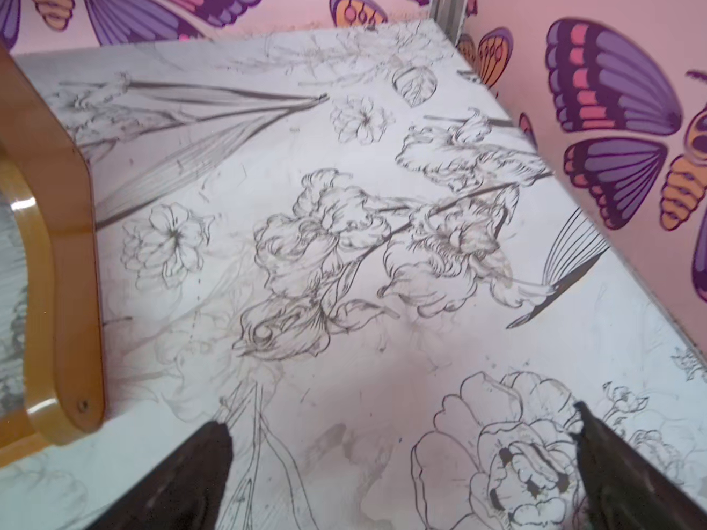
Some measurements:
**How far away from the viewer does the surface at <265, 316> sit?**
22.5 centimeters

**What depth would a depth sensor at the camera report for the surface at <168, 250>?**
25.0 centimeters

**Give the depth of the surface at <672, 166> relative to the camera.**
21.8 centimeters

**Is the surface at <103, 132> farther from the camera than the surface at <571, 494>?**
yes

**Straight-line distance, the surface at <265, 316> to the surface at <168, 250>?**
8.0 centimeters

**Give the depth of the surface at <49, 220> relative to the camera.**
20.7 centimeters

